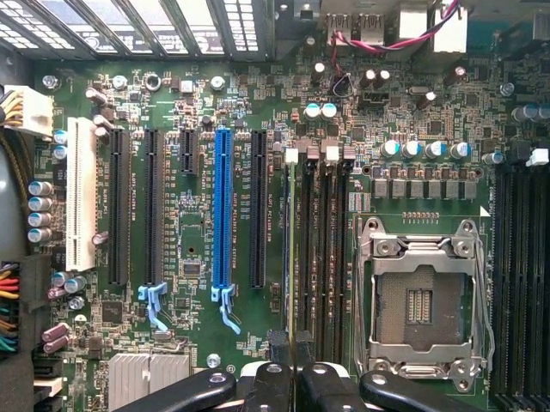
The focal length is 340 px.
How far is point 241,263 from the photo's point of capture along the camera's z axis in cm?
20.1

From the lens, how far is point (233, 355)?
0.202 meters

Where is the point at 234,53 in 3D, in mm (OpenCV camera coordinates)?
(-23, -89, 191)

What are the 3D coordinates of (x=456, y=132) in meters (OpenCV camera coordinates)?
(0.108, -0.046, 0.199)

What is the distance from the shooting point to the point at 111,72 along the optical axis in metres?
0.201

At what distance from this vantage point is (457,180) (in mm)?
197

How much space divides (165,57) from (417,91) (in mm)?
149

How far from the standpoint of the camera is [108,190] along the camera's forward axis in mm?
201

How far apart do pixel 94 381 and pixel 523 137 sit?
0.296 m

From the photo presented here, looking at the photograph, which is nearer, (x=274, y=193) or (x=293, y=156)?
(x=293, y=156)

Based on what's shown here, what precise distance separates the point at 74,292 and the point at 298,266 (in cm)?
13.2

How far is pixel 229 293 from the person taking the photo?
0.193 metres

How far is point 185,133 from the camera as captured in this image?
0.192 m

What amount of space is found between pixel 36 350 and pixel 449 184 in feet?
0.864

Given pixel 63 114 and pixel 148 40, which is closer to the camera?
pixel 148 40

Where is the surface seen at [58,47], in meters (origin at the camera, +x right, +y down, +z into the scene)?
(-0.120, -0.090, 0.186)

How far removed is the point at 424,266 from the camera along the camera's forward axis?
0.197m

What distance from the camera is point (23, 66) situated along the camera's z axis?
19.7cm

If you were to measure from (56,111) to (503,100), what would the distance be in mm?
267

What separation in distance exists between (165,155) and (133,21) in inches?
2.81
